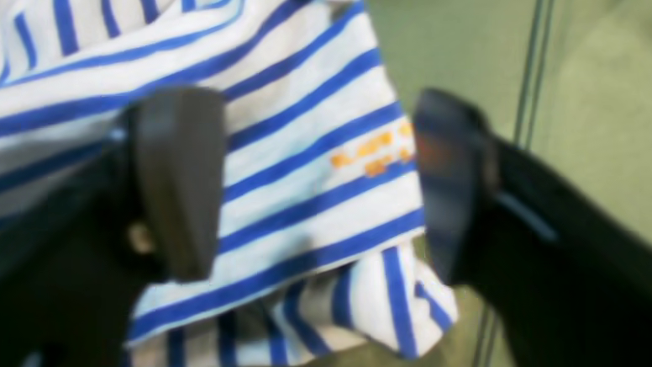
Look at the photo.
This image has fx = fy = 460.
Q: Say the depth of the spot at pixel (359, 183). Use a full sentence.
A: The z-distance from the camera to the spot at pixel (359, 183) is 153 millimeters.
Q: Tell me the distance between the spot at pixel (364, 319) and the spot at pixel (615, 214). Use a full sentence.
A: As the crow flies, the spot at pixel (364, 319) to the spot at pixel (615, 214) is 129 millimeters.
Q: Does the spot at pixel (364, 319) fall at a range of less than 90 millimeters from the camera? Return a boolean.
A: false
